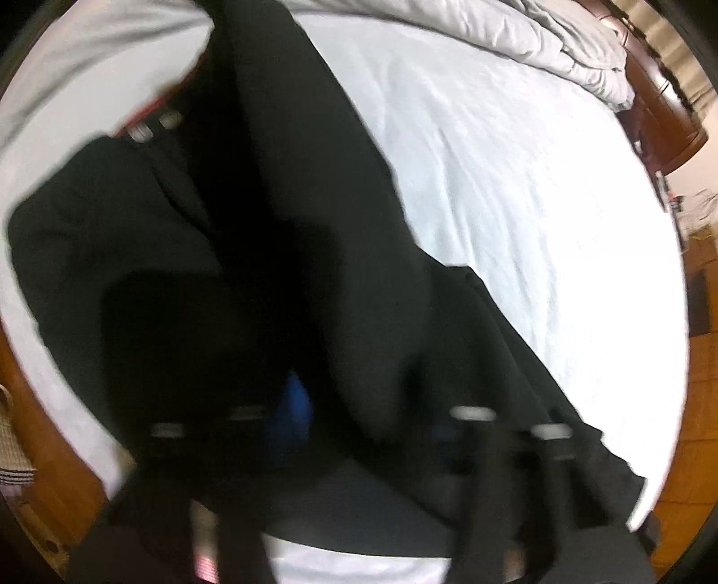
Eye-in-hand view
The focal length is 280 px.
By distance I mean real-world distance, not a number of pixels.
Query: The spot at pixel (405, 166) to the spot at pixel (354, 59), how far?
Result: 15.9 centimeters
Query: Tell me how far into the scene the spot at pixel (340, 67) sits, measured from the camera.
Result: 20.4 centimeters
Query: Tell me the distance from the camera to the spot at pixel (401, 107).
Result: 20.9 centimeters
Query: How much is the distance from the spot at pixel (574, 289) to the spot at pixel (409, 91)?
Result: 26.4 centimeters
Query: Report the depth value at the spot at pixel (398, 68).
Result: 22.9 centimeters
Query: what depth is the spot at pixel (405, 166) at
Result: 19.1 centimeters
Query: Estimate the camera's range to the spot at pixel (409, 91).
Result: 22.1 centimeters
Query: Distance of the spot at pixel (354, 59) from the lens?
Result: 21.3 centimeters
